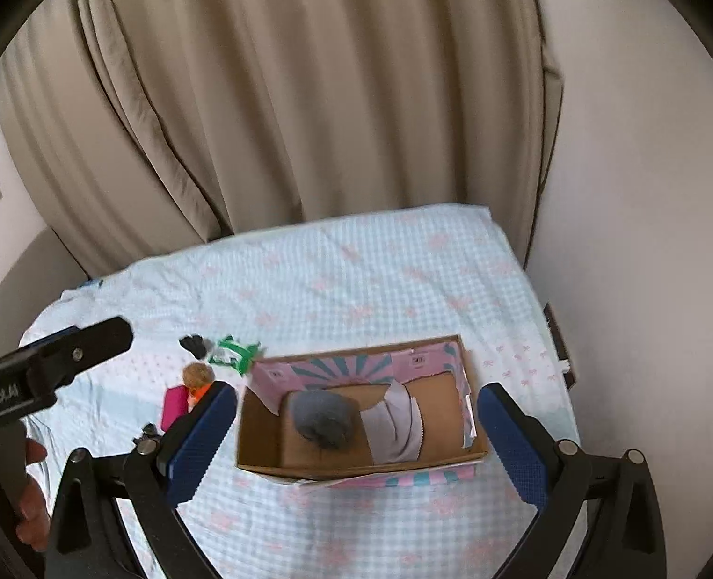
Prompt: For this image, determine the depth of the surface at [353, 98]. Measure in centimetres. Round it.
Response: I'd estimate 60 cm.

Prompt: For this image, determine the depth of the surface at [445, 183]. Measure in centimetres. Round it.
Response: I'd estimate 76 cm.

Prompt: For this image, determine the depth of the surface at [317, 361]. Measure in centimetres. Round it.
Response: I'd estimate 41 cm.

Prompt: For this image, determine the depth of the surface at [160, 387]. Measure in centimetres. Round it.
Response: I'd estimate 53 cm.

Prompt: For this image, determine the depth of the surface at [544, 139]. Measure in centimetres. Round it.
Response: I'd estimate 54 cm.

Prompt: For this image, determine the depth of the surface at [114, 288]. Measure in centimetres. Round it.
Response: I'd estimate 88 cm.

